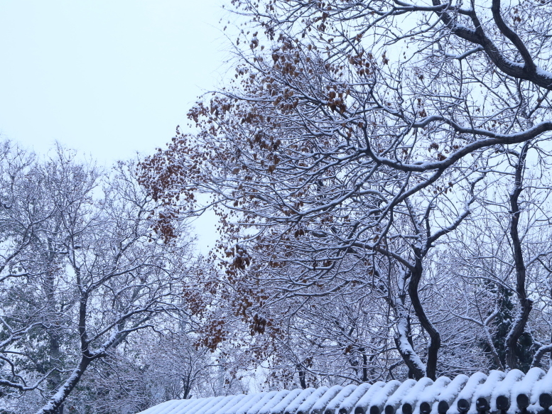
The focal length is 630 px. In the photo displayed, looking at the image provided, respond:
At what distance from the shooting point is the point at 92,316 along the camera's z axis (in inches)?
666

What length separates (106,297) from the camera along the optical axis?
17121 mm

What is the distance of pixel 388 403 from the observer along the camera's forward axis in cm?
603

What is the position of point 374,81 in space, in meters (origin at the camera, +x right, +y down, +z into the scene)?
(1.14, -1.47, 7.40)

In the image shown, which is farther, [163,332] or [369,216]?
[163,332]

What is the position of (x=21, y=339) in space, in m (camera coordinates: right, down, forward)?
(-8.09, 4.23, 19.47)

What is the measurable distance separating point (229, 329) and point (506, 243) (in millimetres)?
6652

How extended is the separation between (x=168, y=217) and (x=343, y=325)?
4.91m

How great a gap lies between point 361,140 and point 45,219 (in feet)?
37.1

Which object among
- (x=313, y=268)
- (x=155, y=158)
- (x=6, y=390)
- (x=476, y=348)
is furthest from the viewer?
(x=6, y=390)

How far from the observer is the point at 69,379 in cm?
1580

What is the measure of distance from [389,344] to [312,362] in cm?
243

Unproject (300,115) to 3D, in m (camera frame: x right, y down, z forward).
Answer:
(0.31, -1.16, 8.00)

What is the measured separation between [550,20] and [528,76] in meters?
0.88

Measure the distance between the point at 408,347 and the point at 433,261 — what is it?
2.37 metres

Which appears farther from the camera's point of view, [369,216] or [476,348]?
[476,348]

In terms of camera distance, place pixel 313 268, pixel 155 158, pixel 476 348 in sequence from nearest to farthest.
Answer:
pixel 313 268 < pixel 155 158 < pixel 476 348

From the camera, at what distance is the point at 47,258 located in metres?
17.1

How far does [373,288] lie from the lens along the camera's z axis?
1124 cm

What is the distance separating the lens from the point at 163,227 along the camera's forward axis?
1249 cm

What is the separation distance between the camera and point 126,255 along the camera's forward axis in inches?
688

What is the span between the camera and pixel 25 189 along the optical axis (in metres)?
17.1

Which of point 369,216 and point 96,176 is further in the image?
point 96,176
